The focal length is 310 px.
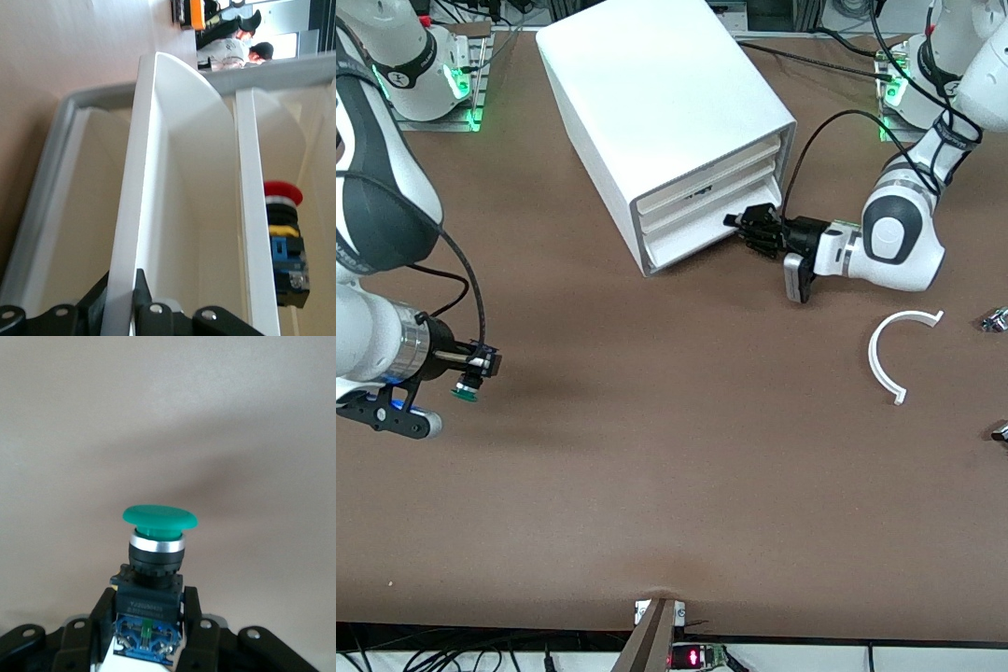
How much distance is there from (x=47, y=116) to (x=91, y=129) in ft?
0.120

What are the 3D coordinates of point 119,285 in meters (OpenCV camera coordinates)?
(-0.022, 0.052, 0.137)

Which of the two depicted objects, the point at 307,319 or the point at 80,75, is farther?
the point at 80,75

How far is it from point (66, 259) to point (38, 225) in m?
0.030

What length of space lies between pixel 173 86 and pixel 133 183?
0.310 feet

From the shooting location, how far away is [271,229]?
199 mm

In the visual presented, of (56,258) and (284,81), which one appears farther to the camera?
(284,81)

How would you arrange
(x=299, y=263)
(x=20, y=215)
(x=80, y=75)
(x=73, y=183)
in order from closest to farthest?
(x=299, y=263), (x=20, y=215), (x=73, y=183), (x=80, y=75)

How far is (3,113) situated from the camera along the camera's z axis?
0.630 feet

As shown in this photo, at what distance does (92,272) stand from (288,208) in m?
0.149

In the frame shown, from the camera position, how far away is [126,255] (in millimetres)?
147

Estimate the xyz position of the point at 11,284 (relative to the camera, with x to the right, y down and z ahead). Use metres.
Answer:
(-0.094, 0.071, 0.181)

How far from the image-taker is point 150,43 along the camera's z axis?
1.904 feet

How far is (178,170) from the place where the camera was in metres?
0.284

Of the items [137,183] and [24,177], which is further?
[24,177]

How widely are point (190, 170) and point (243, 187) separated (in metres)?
0.102

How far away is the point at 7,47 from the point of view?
197 mm

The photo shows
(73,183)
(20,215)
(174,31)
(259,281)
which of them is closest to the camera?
(259,281)

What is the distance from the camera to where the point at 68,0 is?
278mm

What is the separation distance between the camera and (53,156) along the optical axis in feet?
0.761

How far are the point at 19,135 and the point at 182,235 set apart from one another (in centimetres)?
15.5

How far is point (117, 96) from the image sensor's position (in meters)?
0.249

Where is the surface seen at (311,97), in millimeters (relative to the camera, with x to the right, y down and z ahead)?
(107, -53, 243)
